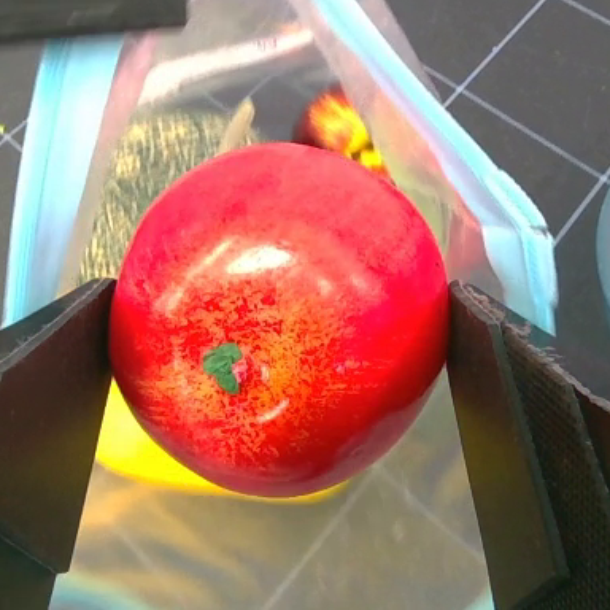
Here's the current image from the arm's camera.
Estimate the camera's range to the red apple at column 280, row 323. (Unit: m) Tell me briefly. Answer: 0.110 m from the camera.
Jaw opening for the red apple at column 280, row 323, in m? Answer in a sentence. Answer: My estimate is 0.066 m.
